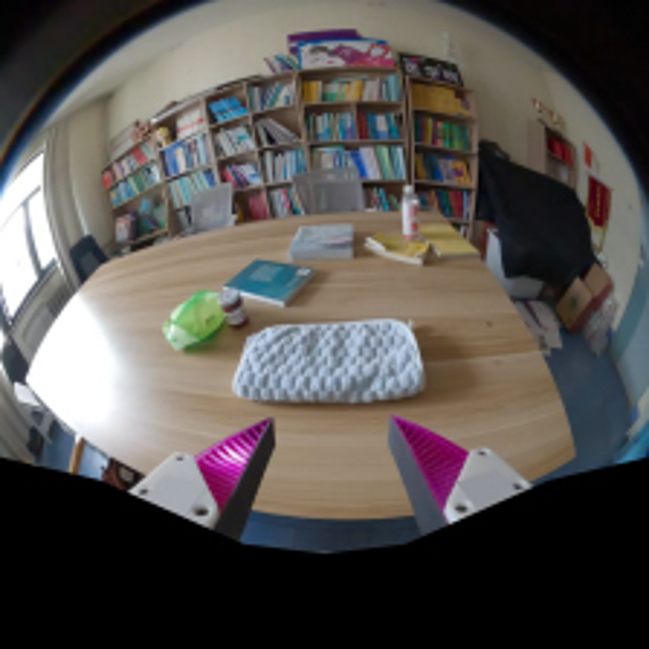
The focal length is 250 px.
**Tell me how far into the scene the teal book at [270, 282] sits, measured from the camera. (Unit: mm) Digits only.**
716

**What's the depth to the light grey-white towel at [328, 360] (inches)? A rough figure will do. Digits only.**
18

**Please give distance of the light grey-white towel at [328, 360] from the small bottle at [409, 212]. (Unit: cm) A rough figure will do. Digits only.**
61

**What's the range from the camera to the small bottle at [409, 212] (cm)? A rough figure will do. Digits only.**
77

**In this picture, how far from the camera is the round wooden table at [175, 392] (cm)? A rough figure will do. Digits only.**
48

